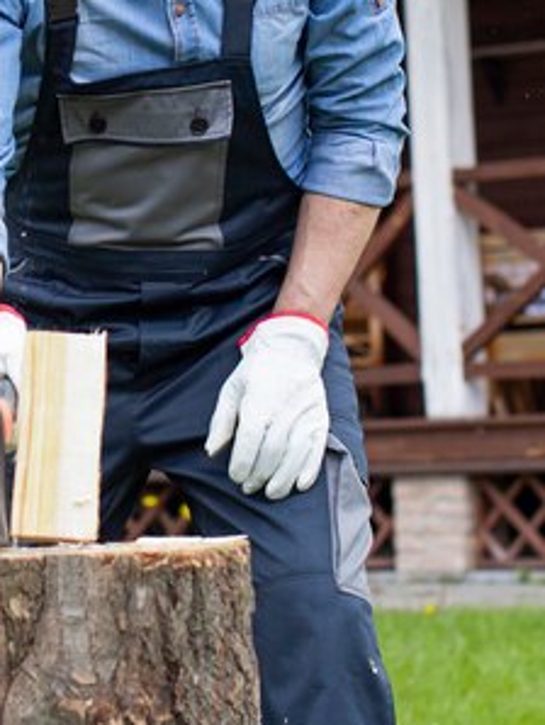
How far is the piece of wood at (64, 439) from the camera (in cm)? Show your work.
Opposite edges: (63, 333), (52, 545)
Actual span ≈ 27.1 cm
Span in pixels = √((63 − 52)² + (545 − 333)²) = 212 px
Focal length ≈ 4070 px
Depth = focal length × actual span ÷ span in pixels = 4070 × 27.1 ÷ 212 = 520.3 cm
